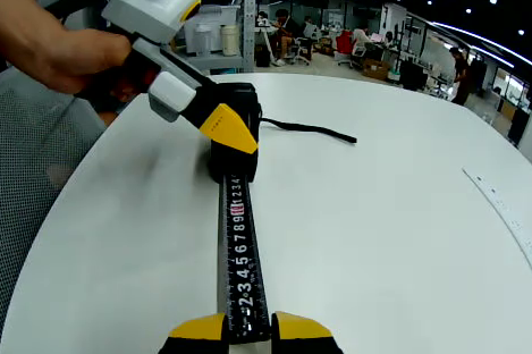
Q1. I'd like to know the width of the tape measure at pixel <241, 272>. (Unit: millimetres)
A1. 25 millimeters

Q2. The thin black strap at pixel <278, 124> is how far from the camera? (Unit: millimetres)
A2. 317 millimeters

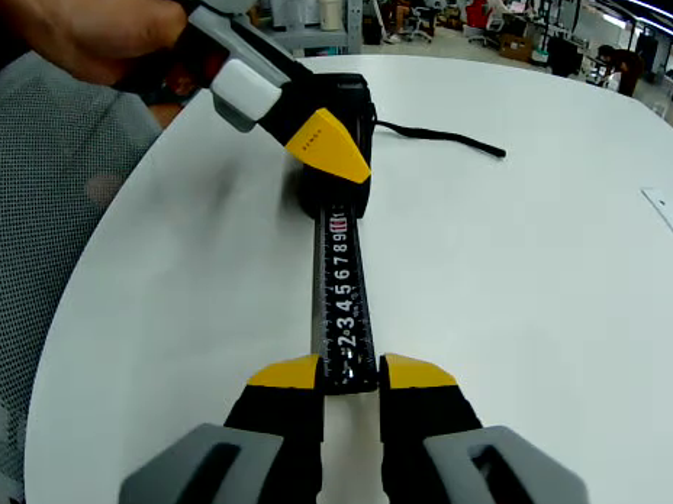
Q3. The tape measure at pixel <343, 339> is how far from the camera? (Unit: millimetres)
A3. 122 millimeters

